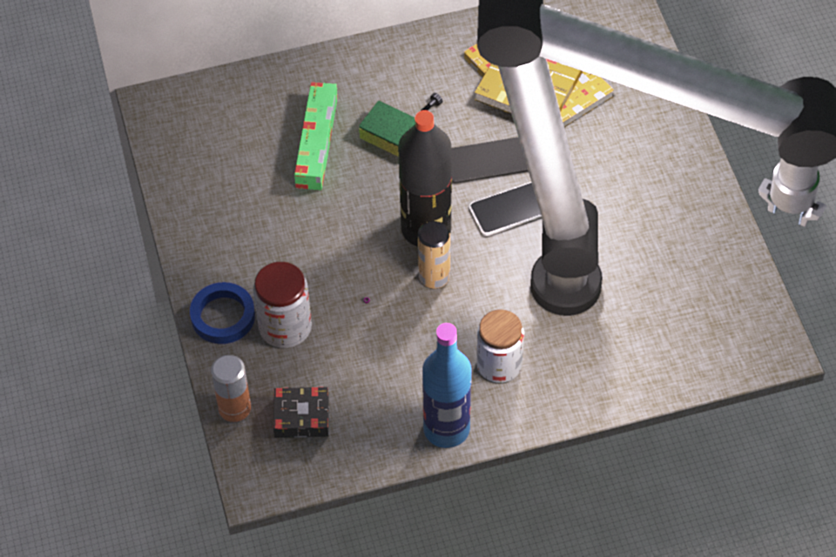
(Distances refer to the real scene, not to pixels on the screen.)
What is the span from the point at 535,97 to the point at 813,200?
1.667 ft

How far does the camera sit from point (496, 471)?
4.13 meters

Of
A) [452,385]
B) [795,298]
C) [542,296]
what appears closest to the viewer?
[452,385]

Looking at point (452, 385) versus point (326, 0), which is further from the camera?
point (326, 0)

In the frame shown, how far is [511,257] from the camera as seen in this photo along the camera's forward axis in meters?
3.54

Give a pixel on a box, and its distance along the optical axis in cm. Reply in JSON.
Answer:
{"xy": [300, 412], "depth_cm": 334.5}

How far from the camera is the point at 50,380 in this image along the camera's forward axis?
13.981 ft

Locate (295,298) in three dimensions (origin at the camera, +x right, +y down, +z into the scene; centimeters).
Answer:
(-19.7, 3.2, 333.7)

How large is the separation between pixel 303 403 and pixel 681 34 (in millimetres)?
1763

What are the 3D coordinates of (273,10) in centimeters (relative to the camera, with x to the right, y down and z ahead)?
(-25.7, -47.9, 369.1)

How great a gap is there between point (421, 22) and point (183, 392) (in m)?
0.96

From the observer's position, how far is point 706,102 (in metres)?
2.99

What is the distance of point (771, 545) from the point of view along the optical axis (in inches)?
159.04

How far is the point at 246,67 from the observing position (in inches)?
148.46

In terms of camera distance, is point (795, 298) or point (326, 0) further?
point (795, 298)

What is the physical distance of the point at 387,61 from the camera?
377.4cm

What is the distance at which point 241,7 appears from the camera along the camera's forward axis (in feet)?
12.01

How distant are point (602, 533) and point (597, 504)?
6.3cm
